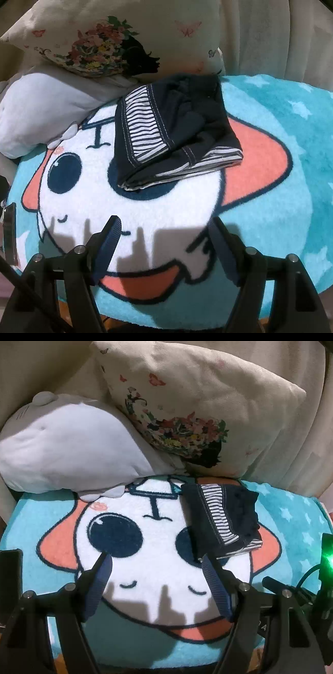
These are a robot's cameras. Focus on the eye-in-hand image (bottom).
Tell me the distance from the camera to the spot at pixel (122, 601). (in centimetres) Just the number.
19.7
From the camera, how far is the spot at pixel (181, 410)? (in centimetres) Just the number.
21.7
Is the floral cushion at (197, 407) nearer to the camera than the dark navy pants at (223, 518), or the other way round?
floral cushion
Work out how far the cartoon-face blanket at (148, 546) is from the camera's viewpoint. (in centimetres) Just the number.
26.4
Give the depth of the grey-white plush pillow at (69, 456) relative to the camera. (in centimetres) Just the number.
22.3
